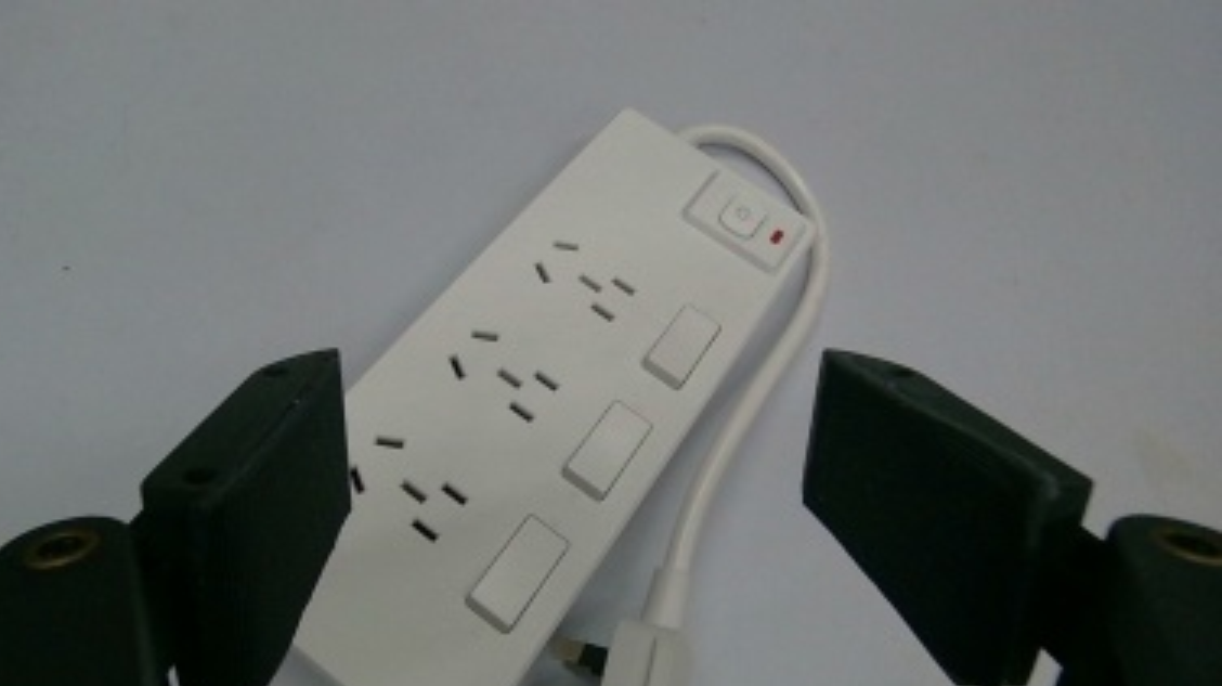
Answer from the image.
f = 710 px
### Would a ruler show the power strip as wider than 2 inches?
Yes

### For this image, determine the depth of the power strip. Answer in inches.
8.1 inches

